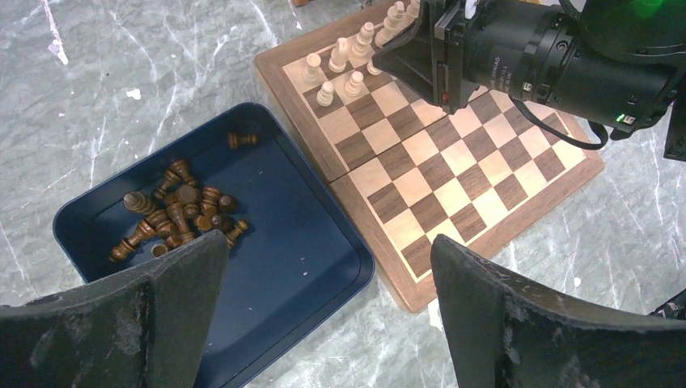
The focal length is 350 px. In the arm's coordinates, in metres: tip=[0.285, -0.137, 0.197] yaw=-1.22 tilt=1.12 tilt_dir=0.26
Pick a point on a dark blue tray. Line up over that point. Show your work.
Dark blue tray: at (301, 267)
Spot straight below the gripper: (295, 257)
Offset right in the image ≈ 0.005 m
Offset up in the image ≈ -0.009 m
Image right, in the arm's axes = (cos(yaw), sin(yaw)) = (cos(-1.22), sin(-1.22)) = (0.344, -0.939)
Image up, in the arm's axes = (-sin(yaw), cos(yaw)) = (0.939, 0.344)
Move = offset right * image right + offset up * image up = 0.005 * (0.344, -0.939) + (-0.009) * (0.939, 0.344) = (-0.007, -0.008) m
New position = tip + move = (0.285, -0.137) + (-0.007, -0.008) = (0.278, -0.145) m
Length of the move = sqrt((-0.007)^2 + (-0.008)^2) = 0.011 m
Lined up to begin with (within 0.02 m)? 0.011 < 0.02, so yes
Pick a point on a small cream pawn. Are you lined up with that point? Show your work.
Small cream pawn: at (353, 85)
Spot straight below the gripper: (295, 257)
Offset right in the image ≈ 0.045 m
Offset up in the image ≈ 0.160 m
Image right, in the arm's axes = (cos(yaw), sin(yaw)) = (cos(-1.22), sin(-1.22)) = (0.344, -0.939)
Image up, in the arm's axes = (-sin(yaw), cos(yaw)) = (0.939, 0.344)
Move = offset right * image right + offset up * image up = 0.045 * (0.344, -0.939) + 0.160 * (0.939, 0.344) = (0.166, 0.013) m
New position = tip + move = (0.285, -0.137) + (0.166, 0.013) = (0.451, -0.124) m
Length of the move = sqrt(0.166^2 + 0.013^2) = 0.167 m
Lined up (within 0.02 m)? 0.167 >= 0.02, so no
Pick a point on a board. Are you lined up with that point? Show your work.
Board: at (460, 175)
Spot straight below the gripper: (295, 257)
Offset right in the image ≈ 0.161 m
Offset up in the image ≈ 0.085 m
Image right, in the arm's axes = (cos(yaw), sin(yaw)) = (cos(-1.22), sin(-1.22)) = (0.344, -0.939)
Image up, in the arm's axes = (-sin(yaw), cos(yaw)) = (0.939, 0.344)
Move = offset right * image right + offset up * image up = 0.161 * (0.344, -0.939) + 0.085 * (0.939, 0.344) = (0.135, -0.122) m
New position = tip + move = (0.285, -0.137) + (0.135, -0.122) = (0.420, -0.259) m
Length of the move = sqrt(0.135^2 + (-0.122)^2) = 0.182 m
Lined up (within 0.02 m)? 0.182 >= 0.02, so no
